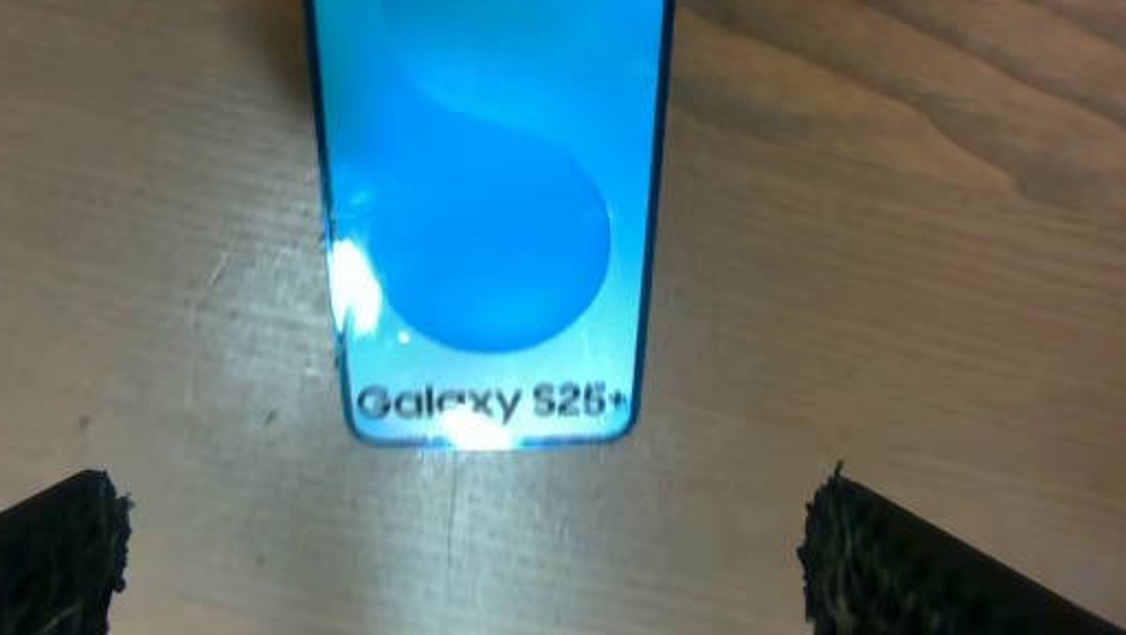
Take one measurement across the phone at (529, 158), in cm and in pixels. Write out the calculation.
Physical size: about 7.5 cm
Opposite edges: (321, 158), (659, 158)
Size in the image = 659 - 321 = 338 px
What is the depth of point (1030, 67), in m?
0.163
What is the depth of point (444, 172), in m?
0.158
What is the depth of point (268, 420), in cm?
19.2
